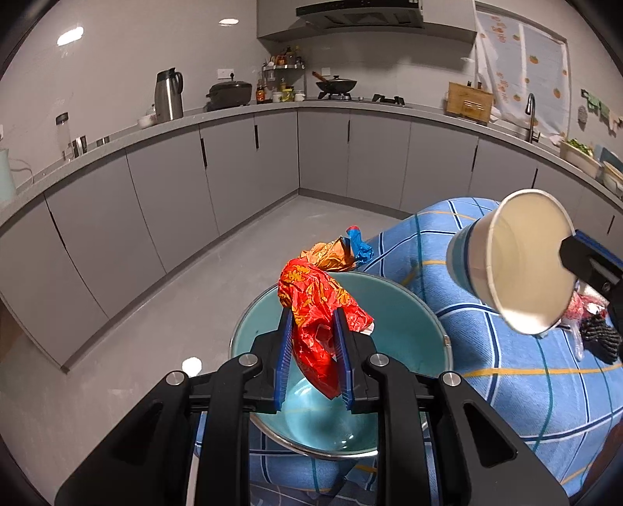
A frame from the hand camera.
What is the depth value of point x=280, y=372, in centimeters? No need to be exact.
7 centimeters

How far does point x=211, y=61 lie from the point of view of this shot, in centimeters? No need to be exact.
124 centimeters

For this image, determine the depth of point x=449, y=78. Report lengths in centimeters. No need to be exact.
124 centimeters

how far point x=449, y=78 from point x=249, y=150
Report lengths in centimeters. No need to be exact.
161 centimeters

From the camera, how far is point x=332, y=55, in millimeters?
1572 millimeters

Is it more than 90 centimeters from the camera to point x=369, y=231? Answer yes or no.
yes

